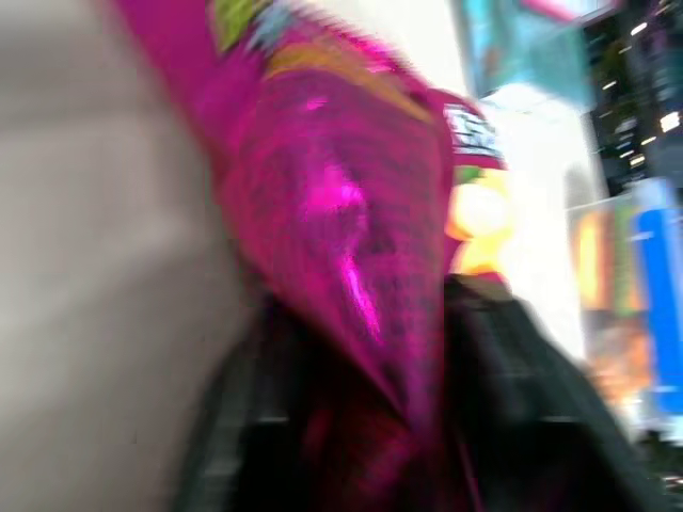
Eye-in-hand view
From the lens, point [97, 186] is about 8.4 centimetres away.
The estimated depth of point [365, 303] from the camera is 6.1 centimetres.
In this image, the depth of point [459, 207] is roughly 11.0 centimetres.
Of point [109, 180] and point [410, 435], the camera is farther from point [109, 180].
